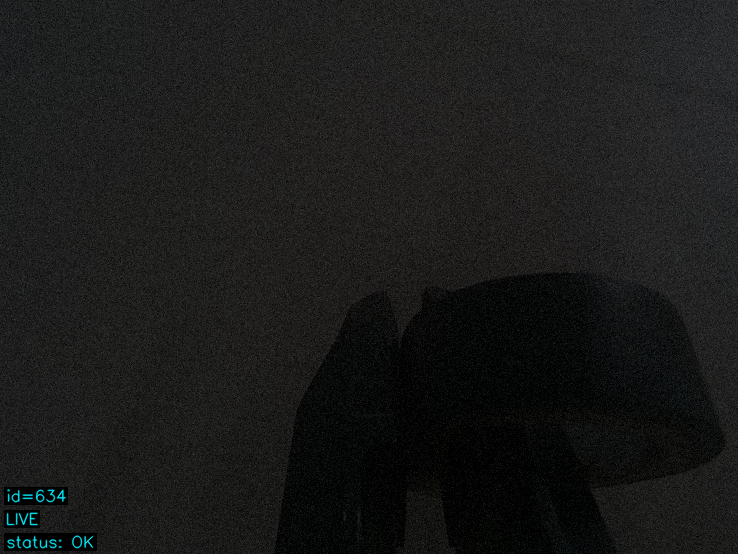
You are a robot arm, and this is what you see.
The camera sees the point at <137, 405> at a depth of 11 cm.
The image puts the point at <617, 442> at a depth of 7 cm.
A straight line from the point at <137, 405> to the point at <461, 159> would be 13 cm long.
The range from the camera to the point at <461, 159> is 16 cm.
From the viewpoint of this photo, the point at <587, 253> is 14 cm away.
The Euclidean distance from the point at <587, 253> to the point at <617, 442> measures 9 cm.
